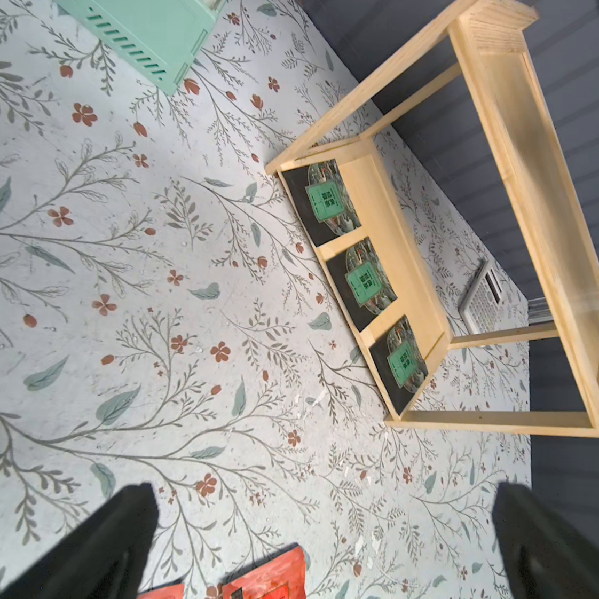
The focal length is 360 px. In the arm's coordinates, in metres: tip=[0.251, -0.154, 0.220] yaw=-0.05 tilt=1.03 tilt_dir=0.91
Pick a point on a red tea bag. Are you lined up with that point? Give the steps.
Red tea bag: pixel (265, 593)
Spot straight below the gripper: (104, 455)
Gap right in the image ≈ 0.129 m
Gap up in the image ≈ -0.103 m
Image right, in the arm's axes = (cos(yaw), sin(yaw)) = (cos(-0.05), sin(-0.05)) = (0.999, -0.050)
Image up, in the arm's axes = (-sin(yaw), cos(yaw)) = (0.050, 0.999)
Move = gap right · image right + gap up · image up = 0.129 · (0.999, -0.050) + (-0.103) · (0.050, 0.999) = (0.124, -0.109) m
Goal = tip + move = (0.251, -0.154) + (0.124, -0.109) = (0.375, -0.263) m
Distance to move = √(0.124² + (-0.109)²) = 0.165 m
Lined up (within 0.02 m)? 0.165 ≥ 0.02, so no
